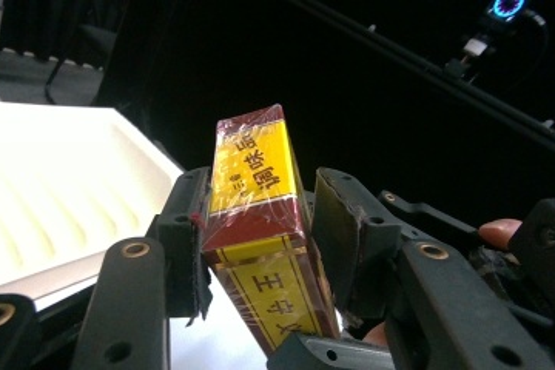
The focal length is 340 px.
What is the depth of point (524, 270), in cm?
14.0
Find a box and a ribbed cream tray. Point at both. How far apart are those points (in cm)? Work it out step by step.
Box: pixel (261, 253), depth: about 7.7 cm
Ribbed cream tray: pixel (40, 181), depth: about 27.4 cm
Difference across the image: about 16.6 cm
Depth difference = 27.4 - 7.7 = 19.7 cm
Distance = sqrt(difference across the image^2 + depth difference^2) = sqrt(16.6^2 + 19.7^2) = 25.8 cm
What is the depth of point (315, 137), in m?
1.141
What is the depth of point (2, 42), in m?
1.970
